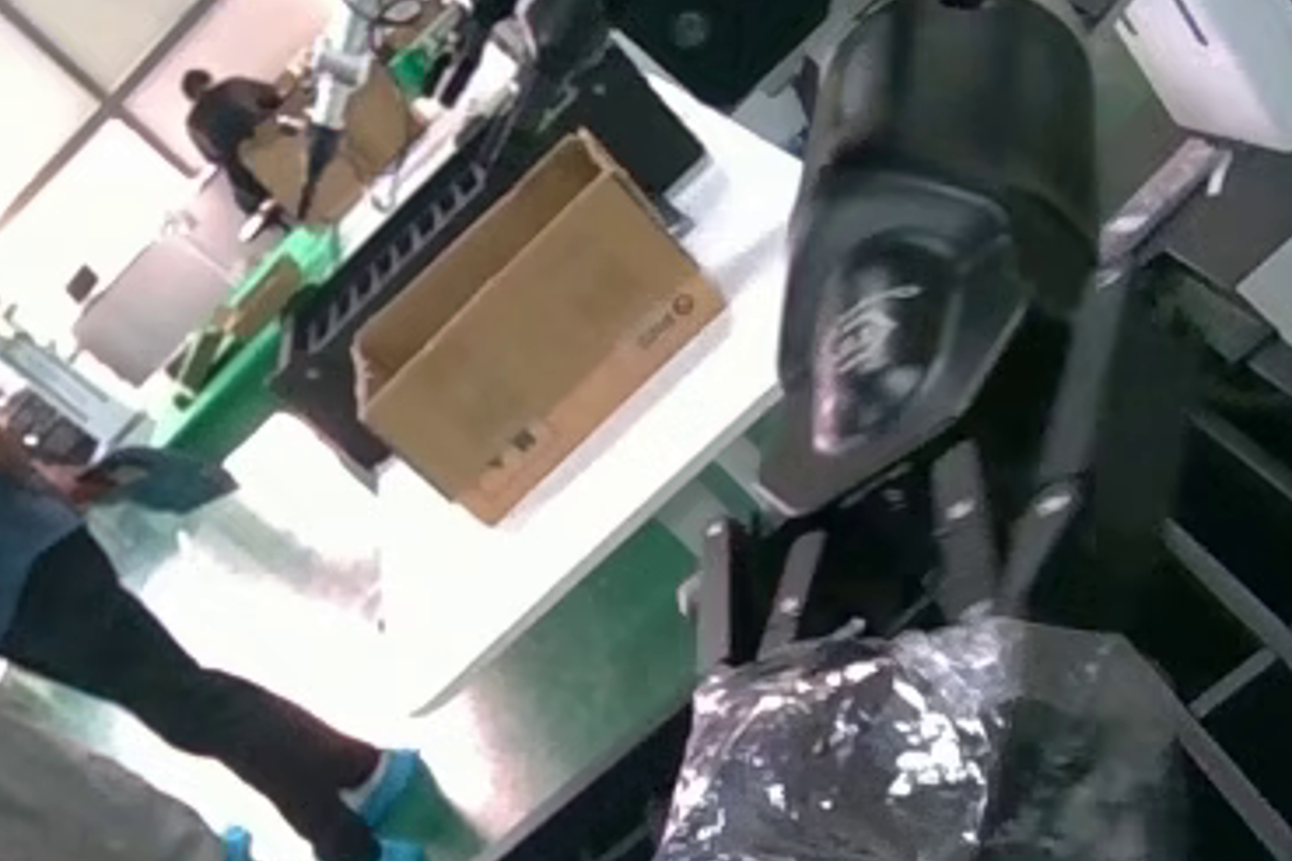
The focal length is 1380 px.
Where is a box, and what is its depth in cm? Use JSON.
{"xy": [565, 295], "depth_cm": 116.8}
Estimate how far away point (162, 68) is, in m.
6.034
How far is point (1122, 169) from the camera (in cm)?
172.9
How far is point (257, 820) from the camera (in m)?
3.026
